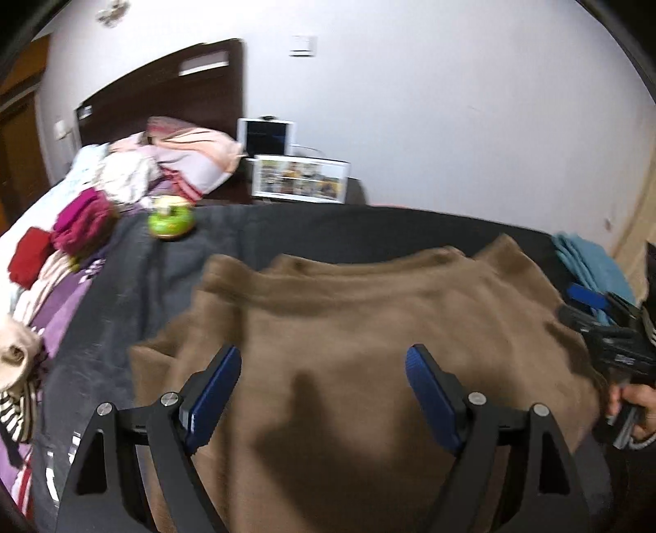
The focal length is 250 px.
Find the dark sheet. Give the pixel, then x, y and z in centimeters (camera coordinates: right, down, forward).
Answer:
[328,234], at (0.7, -6.6, 35.2)

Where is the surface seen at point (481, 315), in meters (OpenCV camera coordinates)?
(0.155, 0.033, 0.213)

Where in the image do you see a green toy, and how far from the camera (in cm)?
(170,217), 30.9 cm

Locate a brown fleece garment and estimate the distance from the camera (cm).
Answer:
(369, 308), 22.0 cm

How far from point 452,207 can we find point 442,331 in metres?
0.906

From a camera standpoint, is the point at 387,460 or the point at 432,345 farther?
the point at 432,345

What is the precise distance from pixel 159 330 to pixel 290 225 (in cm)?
22.6

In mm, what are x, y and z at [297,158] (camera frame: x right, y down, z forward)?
(-80, -376, 705)

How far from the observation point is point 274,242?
1.078 feet

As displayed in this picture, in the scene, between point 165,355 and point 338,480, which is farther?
point 165,355

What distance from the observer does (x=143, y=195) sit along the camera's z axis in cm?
83.9

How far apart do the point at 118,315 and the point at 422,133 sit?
3.251ft

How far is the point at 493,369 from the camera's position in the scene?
0.172 meters

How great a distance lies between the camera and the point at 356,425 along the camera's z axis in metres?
0.149

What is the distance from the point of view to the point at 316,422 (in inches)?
5.82

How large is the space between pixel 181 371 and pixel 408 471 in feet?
0.552

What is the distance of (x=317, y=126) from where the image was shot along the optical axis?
0.845 meters

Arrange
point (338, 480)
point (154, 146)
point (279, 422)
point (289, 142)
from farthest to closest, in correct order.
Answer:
point (154, 146)
point (289, 142)
point (279, 422)
point (338, 480)

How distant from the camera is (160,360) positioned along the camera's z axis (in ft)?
0.541

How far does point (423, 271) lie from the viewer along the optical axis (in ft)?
0.838
